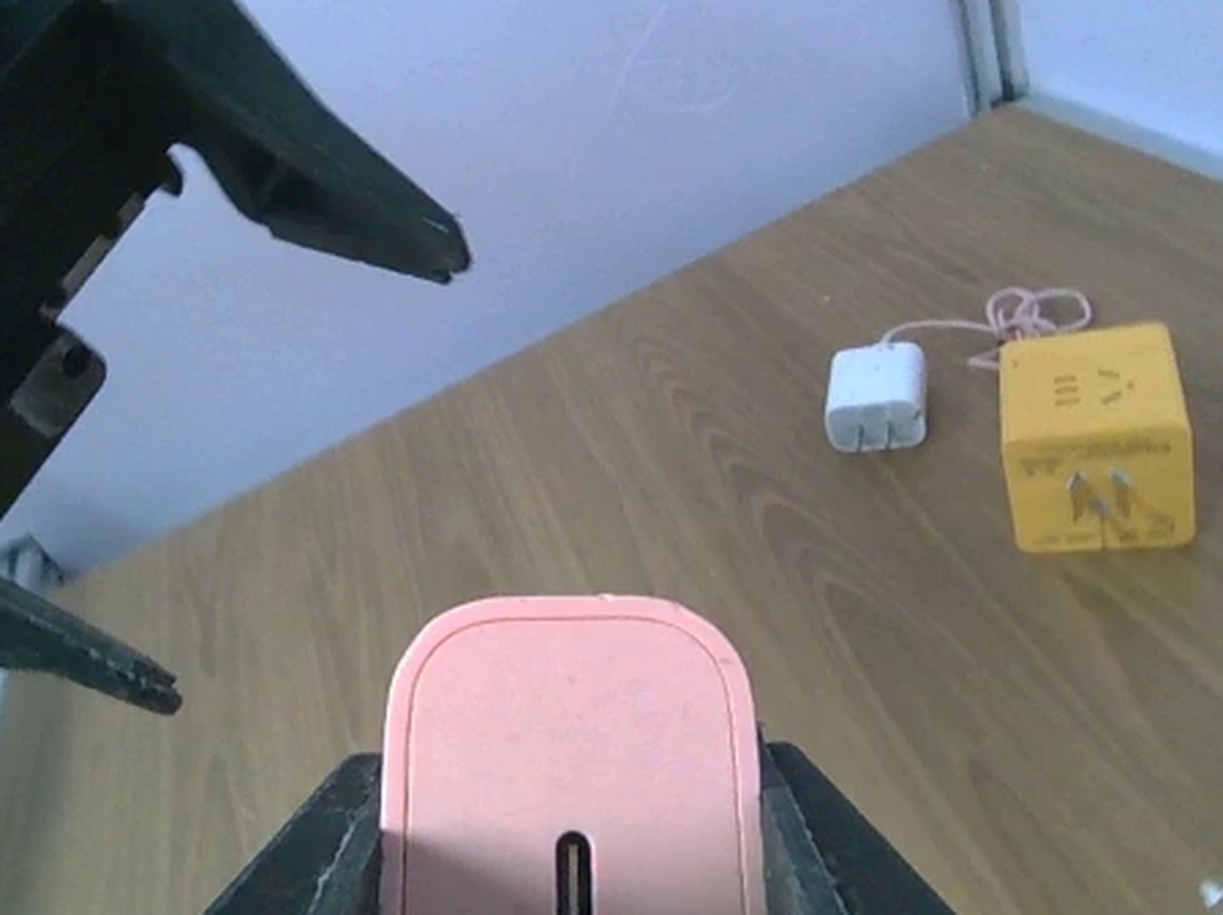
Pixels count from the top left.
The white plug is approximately 4 centimeters in width.
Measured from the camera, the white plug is 47 centimeters away.
